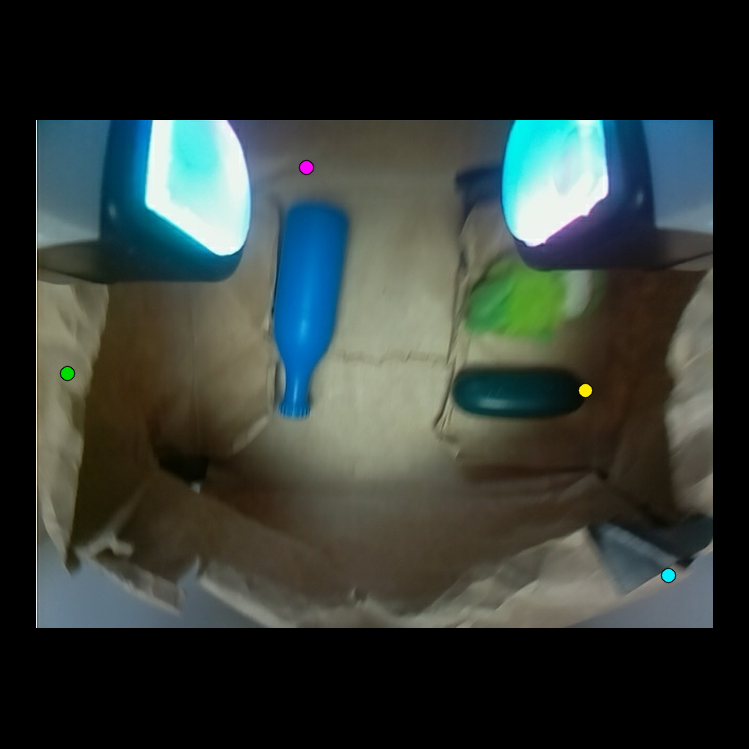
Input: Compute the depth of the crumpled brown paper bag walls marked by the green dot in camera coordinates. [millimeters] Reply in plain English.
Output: Looks like 101 mm.
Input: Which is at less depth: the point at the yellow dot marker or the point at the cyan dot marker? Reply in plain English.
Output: The point at the cyan dot marker, it seems.
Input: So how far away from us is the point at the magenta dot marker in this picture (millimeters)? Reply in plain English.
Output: About 187 mm from the camera.
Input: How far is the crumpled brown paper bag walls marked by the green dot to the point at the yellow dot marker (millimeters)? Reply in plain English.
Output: I'd say 226 mm.
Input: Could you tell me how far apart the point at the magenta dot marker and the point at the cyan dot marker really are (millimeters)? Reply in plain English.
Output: Just about 238 mm.
